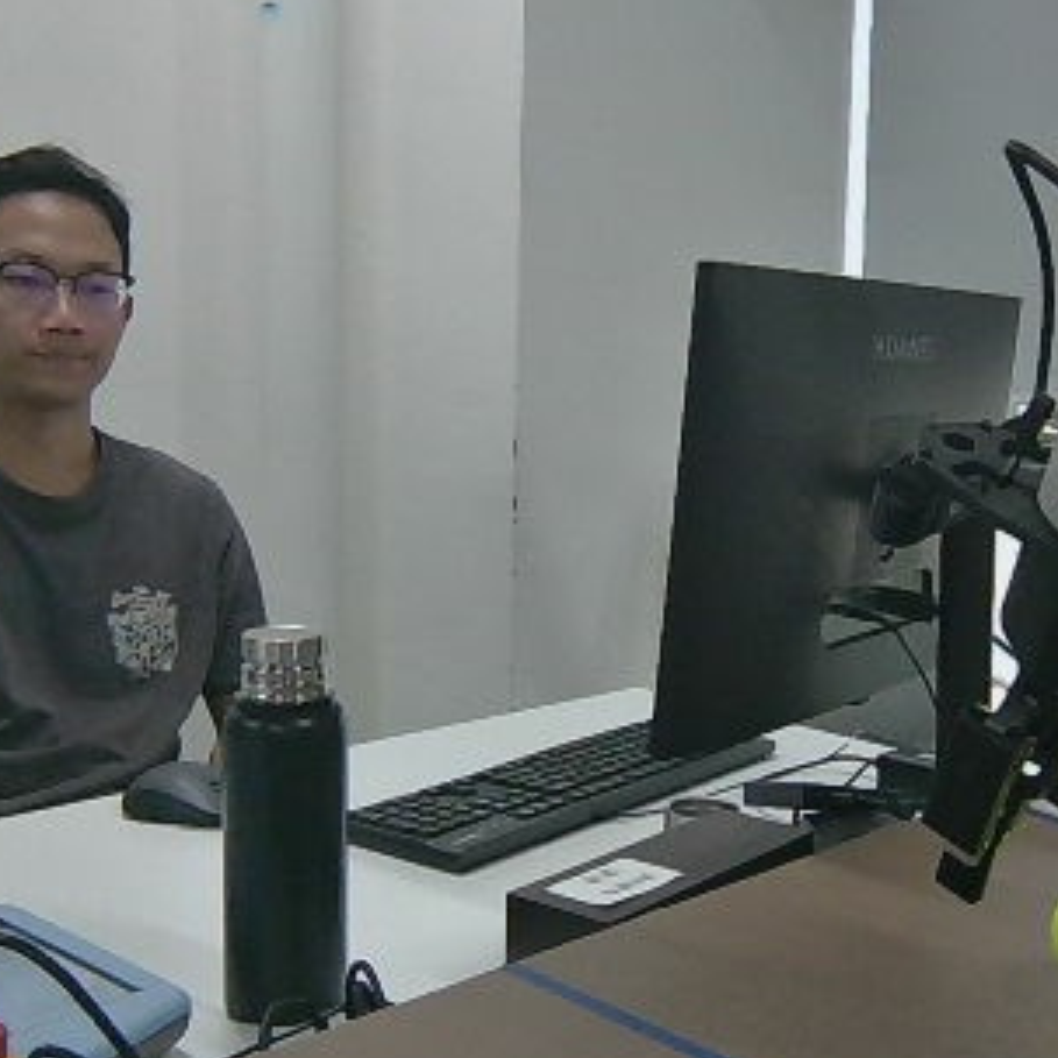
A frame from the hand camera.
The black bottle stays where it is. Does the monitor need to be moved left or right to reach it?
Left.
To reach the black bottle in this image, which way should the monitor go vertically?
Down.
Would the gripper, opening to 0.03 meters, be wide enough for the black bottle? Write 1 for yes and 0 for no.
0
